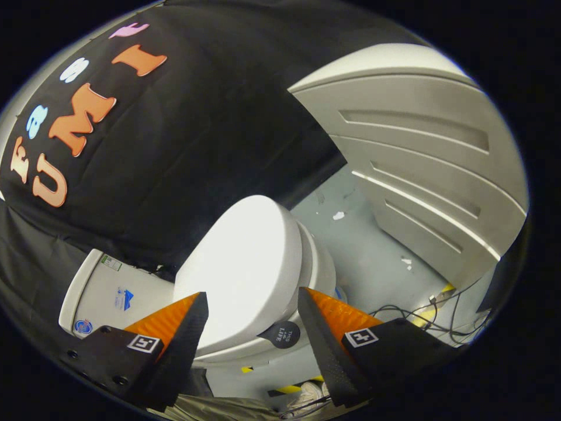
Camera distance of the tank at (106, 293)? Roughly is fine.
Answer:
12 inches.
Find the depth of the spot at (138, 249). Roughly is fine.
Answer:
37 inches.
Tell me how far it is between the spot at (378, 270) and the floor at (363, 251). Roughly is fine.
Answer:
5 inches.
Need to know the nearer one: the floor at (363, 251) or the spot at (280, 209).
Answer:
The spot at (280, 209).
